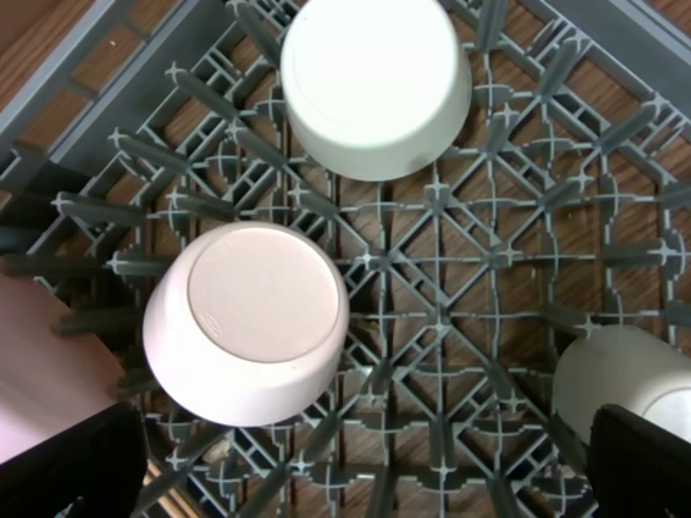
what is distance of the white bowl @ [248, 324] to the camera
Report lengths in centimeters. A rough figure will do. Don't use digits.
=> Twenty-four centimetres
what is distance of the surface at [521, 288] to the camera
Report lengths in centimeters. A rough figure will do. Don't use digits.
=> Thirty-two centimetres
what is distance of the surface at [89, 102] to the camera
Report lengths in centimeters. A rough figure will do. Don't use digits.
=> Thirty-one centimetres
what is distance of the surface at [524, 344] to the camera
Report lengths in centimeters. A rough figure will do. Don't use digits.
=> Thirty-one centimetres
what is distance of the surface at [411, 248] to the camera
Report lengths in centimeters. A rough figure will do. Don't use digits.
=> Thirty-three centimetres
